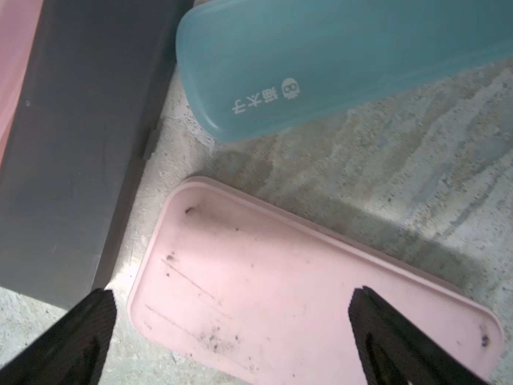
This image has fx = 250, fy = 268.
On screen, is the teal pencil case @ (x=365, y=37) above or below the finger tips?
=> The teal pencil case @ (x=365, y=37) appears above the finger tips in the shot.
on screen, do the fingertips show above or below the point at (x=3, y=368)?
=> The fingertips appear above the point at (x=3, y=368) in the shot.
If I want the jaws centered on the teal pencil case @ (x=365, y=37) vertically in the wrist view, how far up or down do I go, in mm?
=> In the tool frame, the up-or-down offset from the tool line to the teal pencil case @ (x=365, y=37) is 84 mm up.
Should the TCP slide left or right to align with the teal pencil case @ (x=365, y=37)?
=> To center on the teal pencil case @ (x=365, y=37), the arm must translate right.
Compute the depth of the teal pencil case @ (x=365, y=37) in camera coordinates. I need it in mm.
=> The range from the camera to the teal pencil case @ (x=365, y=37) is 141 mm.
